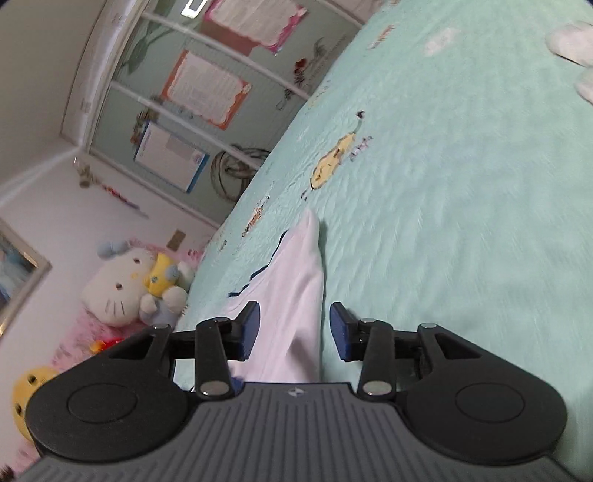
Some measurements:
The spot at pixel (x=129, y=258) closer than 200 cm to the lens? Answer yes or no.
yes
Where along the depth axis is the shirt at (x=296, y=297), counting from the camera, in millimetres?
The depth is 189 mm.
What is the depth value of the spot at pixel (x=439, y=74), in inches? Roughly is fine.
Maybe 7 in.
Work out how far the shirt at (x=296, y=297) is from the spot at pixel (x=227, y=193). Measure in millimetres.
About 2218 mm.
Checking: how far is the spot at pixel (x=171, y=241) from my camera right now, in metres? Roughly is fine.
Close to 2.03 m.
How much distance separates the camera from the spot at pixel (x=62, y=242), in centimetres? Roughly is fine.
Somewhere near 135 cm.
